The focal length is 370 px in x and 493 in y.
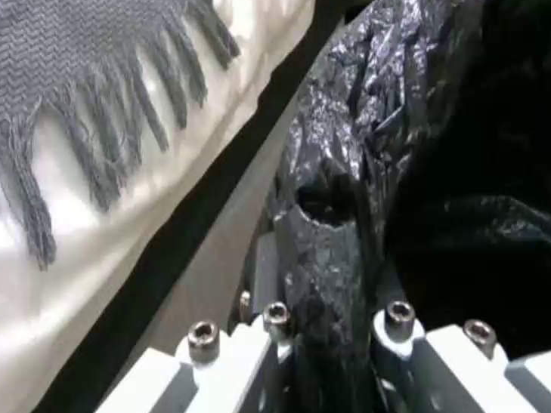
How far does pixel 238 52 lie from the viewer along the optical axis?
58.1 centimetres

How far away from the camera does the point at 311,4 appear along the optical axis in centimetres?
80.0

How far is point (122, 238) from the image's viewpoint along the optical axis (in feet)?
1.282

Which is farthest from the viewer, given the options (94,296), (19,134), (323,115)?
(94,296)

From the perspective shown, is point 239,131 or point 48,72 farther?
point 239,131

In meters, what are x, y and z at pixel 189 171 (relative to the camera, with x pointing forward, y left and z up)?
(0.497, 0.115, 0.035)

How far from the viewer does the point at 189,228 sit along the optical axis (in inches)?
21.15

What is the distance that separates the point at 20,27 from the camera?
0.327m

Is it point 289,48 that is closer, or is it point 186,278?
point 186,278

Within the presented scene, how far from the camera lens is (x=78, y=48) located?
36.6cm

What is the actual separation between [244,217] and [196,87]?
221 mm

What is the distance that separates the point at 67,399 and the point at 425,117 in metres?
0.402

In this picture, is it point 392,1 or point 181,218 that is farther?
point 181,218

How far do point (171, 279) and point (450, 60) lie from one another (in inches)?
17.55

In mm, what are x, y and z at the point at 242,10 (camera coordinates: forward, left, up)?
(605, 53, 236)

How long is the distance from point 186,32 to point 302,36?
373 mm

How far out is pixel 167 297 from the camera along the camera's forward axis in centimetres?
49.7

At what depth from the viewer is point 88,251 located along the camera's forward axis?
13.88 inches

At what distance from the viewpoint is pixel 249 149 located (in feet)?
2.230

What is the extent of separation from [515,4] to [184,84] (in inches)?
15.52

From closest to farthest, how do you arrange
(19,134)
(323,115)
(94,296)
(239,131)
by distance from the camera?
1. (323,115)
2. (19,134)
3. (94,296)
4. (239,131)

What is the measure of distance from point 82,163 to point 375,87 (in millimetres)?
317

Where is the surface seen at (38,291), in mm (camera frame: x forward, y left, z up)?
(309, 200, -54)
